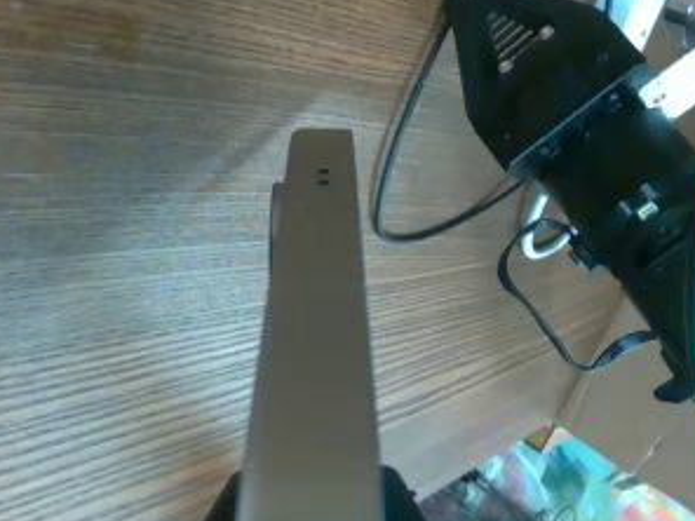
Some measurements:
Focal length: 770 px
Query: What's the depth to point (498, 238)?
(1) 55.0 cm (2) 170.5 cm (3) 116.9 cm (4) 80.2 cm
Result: (1)
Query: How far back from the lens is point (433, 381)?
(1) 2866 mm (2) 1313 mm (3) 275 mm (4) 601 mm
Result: (4)
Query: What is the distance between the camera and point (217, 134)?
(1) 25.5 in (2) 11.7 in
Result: (2)
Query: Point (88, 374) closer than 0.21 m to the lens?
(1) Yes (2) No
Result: (2)
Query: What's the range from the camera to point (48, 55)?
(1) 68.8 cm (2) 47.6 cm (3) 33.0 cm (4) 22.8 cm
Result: (4)
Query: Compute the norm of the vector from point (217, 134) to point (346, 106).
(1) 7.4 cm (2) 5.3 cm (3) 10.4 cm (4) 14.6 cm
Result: (1)
